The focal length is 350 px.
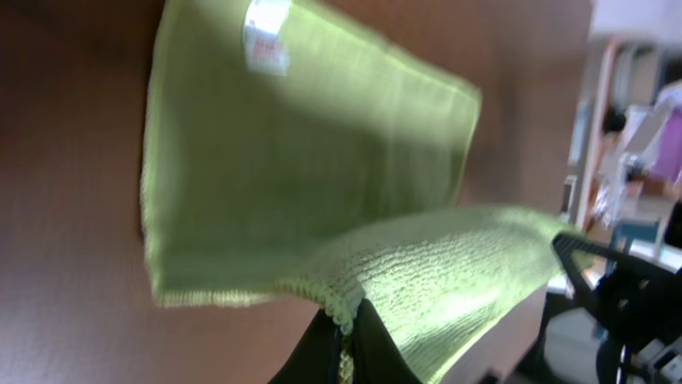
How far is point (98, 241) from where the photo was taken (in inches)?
5.58

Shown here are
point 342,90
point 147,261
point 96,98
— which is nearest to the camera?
point 96,98

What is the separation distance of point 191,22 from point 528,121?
20.75 inches

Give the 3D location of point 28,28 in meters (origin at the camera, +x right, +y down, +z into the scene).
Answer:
(-0.107, -0.056, 0.117)

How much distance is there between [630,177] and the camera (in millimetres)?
1519

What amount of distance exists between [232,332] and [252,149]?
10.5 cm

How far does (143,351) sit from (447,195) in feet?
0.981

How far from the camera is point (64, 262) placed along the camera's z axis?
135mm

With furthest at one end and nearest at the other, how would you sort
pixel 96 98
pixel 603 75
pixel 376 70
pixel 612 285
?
pixel 603 75, pixel 612 285, pixel 376 70, pixel 96 98

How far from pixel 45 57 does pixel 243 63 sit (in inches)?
3.12

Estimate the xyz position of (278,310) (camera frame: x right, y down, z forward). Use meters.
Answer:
(-0.041, 0.075, 0.221)

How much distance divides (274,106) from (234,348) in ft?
0.463

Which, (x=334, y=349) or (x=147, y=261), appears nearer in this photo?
(x=334, y=349)

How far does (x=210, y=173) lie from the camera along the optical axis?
173 millimetres

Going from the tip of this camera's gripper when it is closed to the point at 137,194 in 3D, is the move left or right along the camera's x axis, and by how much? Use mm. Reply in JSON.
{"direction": "left", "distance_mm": 89}

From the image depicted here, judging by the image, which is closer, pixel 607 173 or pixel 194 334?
pixel 194 334

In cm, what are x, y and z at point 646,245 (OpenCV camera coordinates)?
(119.0, 20.7, 134.5)

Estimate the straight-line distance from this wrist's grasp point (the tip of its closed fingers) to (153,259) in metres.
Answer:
0.108

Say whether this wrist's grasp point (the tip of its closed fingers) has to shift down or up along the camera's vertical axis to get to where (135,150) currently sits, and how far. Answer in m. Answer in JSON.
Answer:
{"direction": "up", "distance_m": 0.052}

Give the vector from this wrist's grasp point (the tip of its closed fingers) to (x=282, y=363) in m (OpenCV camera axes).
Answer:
(-0.040, 0.080, 0.135)

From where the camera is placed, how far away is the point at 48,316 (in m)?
0.133

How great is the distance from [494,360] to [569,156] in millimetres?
509

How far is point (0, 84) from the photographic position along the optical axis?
0.114 metres

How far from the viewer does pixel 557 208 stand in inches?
31.82

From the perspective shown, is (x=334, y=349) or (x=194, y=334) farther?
(x=194, y=334)

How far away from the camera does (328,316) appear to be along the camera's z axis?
7.9 centimetres

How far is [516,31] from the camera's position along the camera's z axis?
44.6cm
